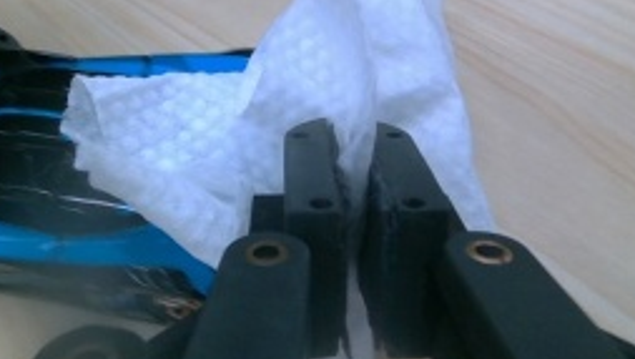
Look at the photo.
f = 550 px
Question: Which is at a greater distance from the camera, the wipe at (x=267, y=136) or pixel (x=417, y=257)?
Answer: the wipe at (x=267, y=136)

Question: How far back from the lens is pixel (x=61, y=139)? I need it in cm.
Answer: 11.3 centimetres

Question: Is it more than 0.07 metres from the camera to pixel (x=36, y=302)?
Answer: yes

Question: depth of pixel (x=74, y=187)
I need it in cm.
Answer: 10.5 centimetres

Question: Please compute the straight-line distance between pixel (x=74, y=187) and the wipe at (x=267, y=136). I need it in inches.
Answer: 1.6 inches

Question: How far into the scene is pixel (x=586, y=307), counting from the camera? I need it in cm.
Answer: 11.4 centimetres

